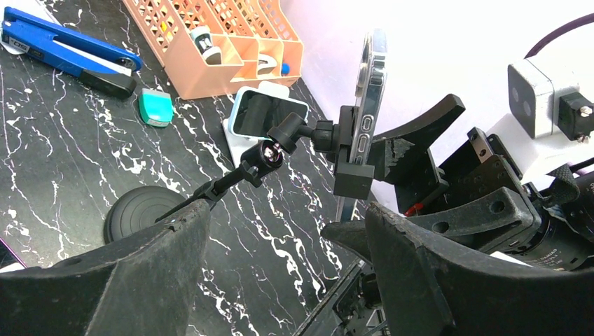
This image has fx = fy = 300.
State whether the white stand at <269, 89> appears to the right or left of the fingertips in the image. Left.
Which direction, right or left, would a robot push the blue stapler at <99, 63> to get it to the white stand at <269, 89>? Right.
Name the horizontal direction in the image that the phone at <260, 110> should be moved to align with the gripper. Right.
